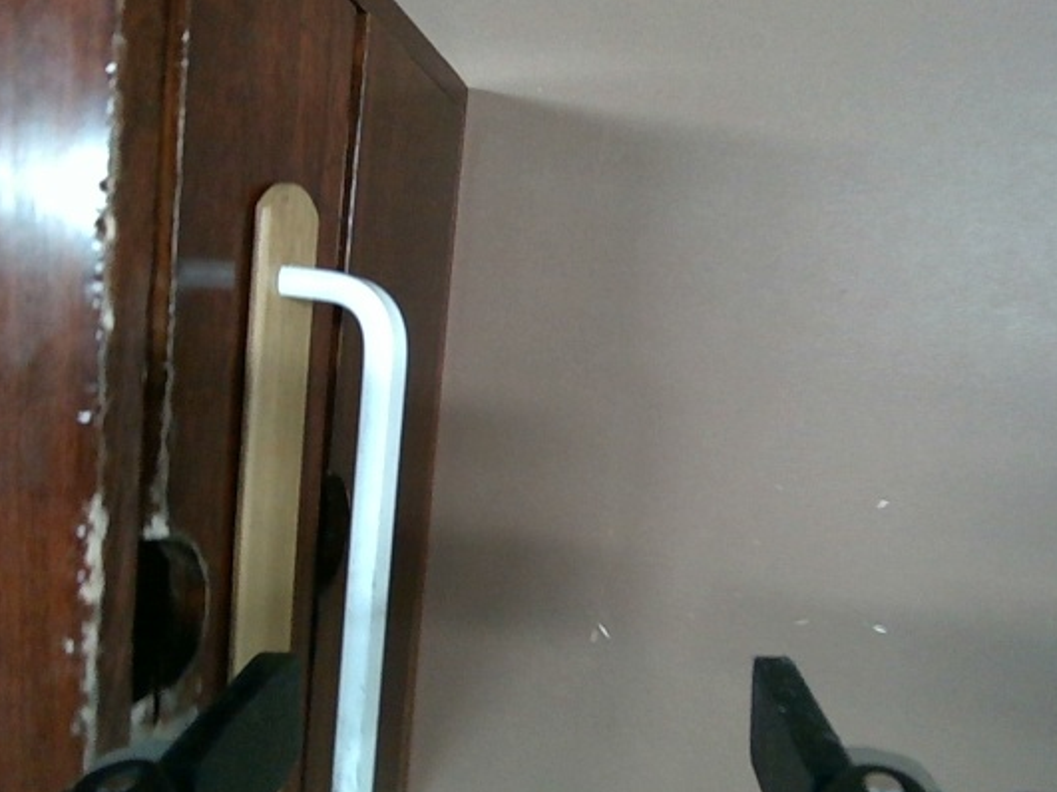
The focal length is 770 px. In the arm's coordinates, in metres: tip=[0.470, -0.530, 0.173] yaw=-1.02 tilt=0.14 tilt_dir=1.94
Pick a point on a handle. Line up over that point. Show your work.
Handle: at (367, 516)
Spot straight below the gripper: (608, 518)
Gap right in the image ≈ -0.044 m
Gap up in the image ≈ 0.035 m
Image right, in the arm's axes = (cos(yaw), sin(yaw)) = (cos(-1.02), sin(-1.02)) = (0.523, -0.852)
Image up, in the arm's axes = (-sin(yaw), cos(yaw)) = (0.852, 0.523)
Move = gap right × image right + gap up × image up = -0.044 × (0.523, -0.852) + 0.035 × (0.852, 0.523) = (0.007, 0.056) m
New position = tip + move = (0.470, -0.530) + (0.007, 0.056) = (0.477, -0.474) m
Length of the move = √(0.007² + 0.056²) = 0.056 m
Lined up before the move (within 0.02 m)? 0.056 ≥ 0.02, so no
